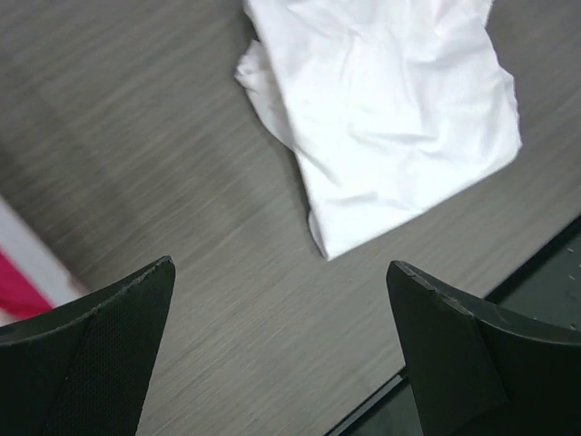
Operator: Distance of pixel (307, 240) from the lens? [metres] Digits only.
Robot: 0.342
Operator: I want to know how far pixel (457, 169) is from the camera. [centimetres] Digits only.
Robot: 33.4
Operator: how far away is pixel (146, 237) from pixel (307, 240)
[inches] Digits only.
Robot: 5.7
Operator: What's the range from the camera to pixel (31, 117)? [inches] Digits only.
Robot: 11.2
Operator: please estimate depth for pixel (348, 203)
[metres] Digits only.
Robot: 0.323
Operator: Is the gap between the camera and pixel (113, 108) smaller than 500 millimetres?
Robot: Yes.
